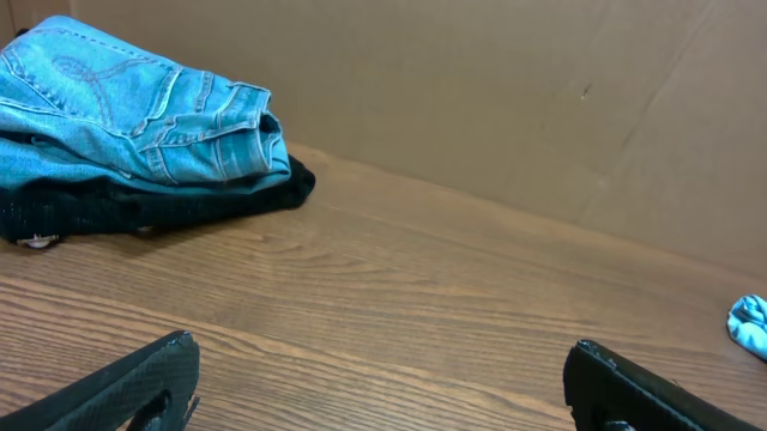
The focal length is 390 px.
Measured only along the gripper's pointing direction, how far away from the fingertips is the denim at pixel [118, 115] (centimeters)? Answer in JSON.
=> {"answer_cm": 31}
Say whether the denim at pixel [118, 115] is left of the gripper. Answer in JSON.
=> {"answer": true}
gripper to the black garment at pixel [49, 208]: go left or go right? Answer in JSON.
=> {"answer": "left"}
